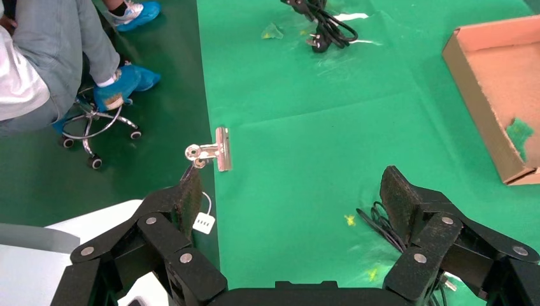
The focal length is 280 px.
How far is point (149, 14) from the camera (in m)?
1.567
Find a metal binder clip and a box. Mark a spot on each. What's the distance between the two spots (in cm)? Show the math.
Metal binder clip: pixel (199, 153), depth ≈ 41.3 cm
Box: pixel (491, 49), depth ≈ 43.8 cm
Gap in the image plane ≈ 48.7 cm
Depth gap = 43.8 − 41.3 = 2.5 cm
Straight-line distance = √(gap in the image plane² + depth gap²) = √(48.7² + 2.5²) = 48.8 cm
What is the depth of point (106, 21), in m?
1.512
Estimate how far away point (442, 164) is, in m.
0.372
